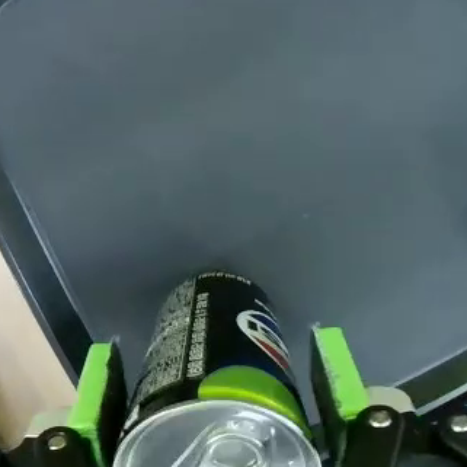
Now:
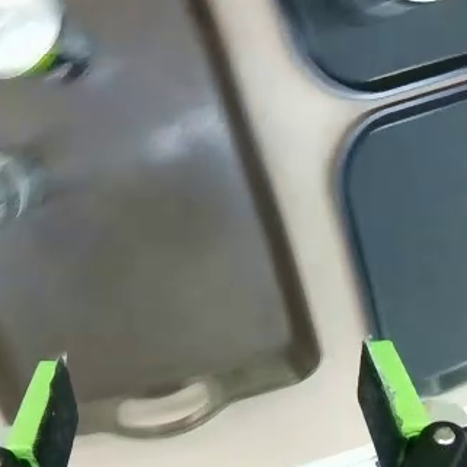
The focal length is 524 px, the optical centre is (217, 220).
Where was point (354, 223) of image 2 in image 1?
out of view
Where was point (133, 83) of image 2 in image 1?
out of view
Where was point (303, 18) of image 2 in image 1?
hidden
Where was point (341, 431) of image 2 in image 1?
out of view
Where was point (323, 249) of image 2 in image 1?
out of view
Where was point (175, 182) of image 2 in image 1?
out of view
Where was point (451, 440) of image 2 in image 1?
on the gripper
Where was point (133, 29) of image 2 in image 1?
out of view
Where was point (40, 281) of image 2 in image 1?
out of view
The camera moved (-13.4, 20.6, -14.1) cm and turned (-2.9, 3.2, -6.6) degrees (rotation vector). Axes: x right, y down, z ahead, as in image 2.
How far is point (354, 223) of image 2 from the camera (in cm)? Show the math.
Match in image 1: out of view, so can't triangulate
Depth ≈ 41.2 cm
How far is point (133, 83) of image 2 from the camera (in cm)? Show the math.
Match in image 1: out of view, so can't triangulate
Depth ≈ 38.1 cm
